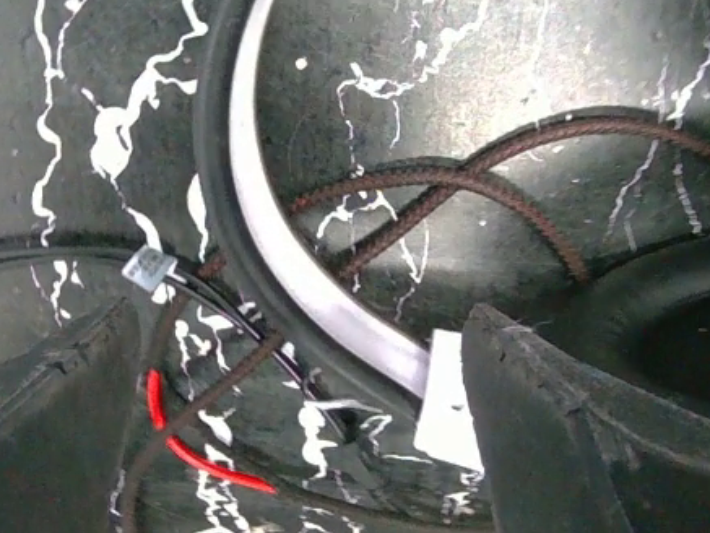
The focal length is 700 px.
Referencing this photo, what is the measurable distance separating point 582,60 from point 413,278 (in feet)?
0.255

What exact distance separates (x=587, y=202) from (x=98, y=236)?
14.5 cm

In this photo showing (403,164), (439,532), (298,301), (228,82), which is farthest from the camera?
(439,532)

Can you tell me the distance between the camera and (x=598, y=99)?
0.636ft

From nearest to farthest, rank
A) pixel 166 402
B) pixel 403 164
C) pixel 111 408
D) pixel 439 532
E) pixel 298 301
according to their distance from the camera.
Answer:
pixel 111 408 → pixel 298 301 → pixel 403 164 → pixel 166 402 → pixel 439 532

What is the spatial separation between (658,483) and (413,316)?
0.509 feet

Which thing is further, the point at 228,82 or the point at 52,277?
the point at 52,277

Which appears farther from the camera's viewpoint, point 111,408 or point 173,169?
point 173,169

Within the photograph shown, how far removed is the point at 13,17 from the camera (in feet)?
0.577

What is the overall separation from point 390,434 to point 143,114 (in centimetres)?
13.4

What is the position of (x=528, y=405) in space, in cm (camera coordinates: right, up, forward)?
(2.6, -2.0, 10.7)

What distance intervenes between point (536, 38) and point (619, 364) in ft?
0.282

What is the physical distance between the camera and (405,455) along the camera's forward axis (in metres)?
0.250

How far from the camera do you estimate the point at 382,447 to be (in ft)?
0.812

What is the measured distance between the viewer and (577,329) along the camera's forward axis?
18.9cm

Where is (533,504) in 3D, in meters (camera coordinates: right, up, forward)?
(0.026, -0.034, 0.105)

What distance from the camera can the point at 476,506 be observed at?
0.858 ft

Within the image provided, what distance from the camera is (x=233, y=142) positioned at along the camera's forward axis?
16.5 centimetres

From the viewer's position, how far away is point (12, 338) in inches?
8.72

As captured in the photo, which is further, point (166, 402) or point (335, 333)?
point (166, 402)

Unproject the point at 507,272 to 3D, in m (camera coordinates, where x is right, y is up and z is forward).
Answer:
(0.046, -0.001, 0.217)

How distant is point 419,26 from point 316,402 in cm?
12.5

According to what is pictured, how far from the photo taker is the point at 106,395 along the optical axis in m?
0.123
